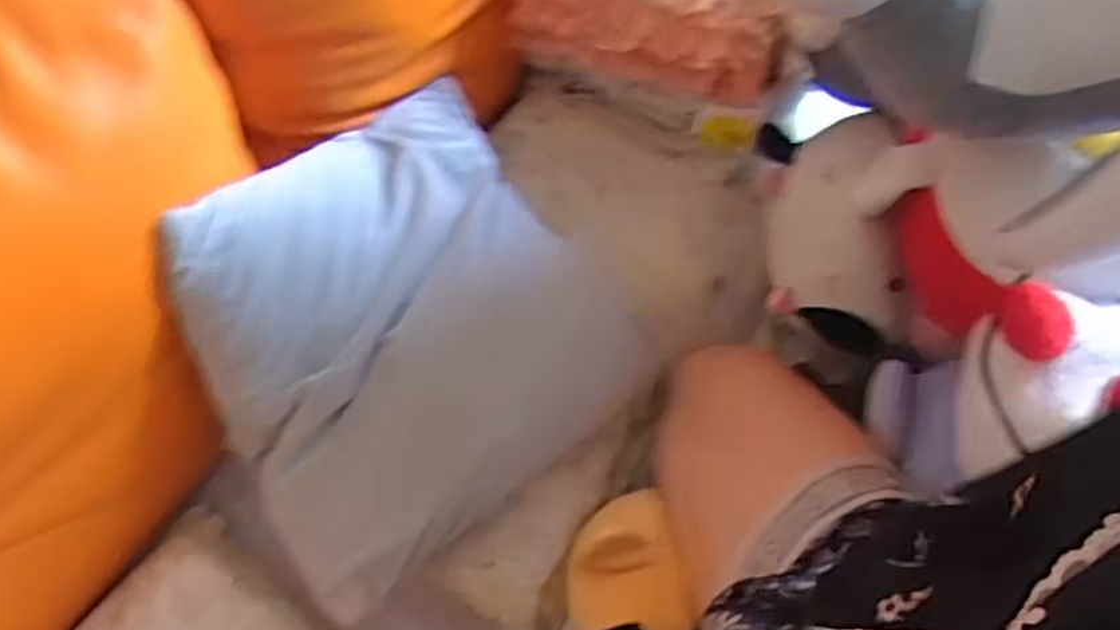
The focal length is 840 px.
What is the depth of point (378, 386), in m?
0.689
